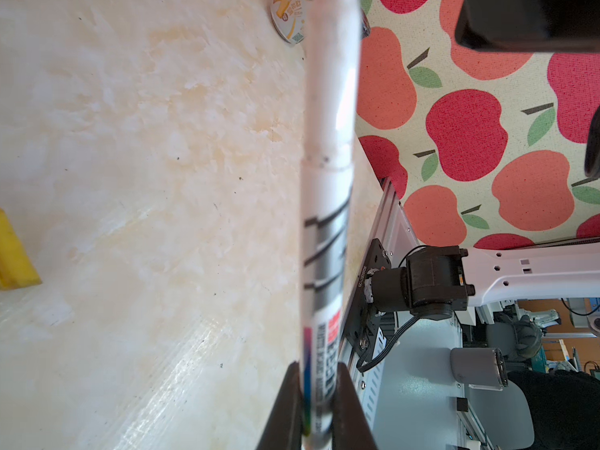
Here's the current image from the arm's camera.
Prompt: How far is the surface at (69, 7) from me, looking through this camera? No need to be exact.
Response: 20 centimetres

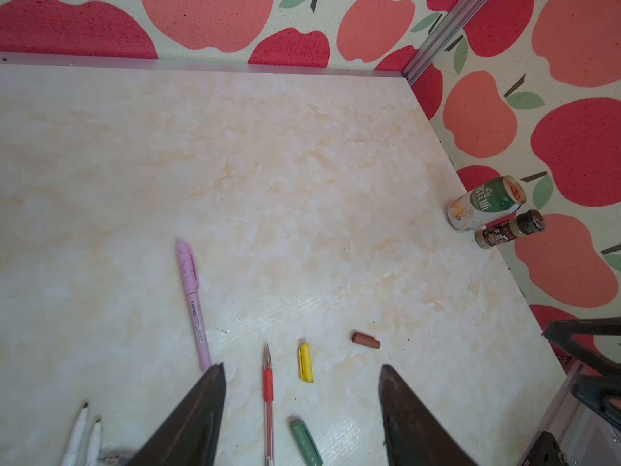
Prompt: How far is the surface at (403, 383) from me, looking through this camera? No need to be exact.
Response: 8 centimetres

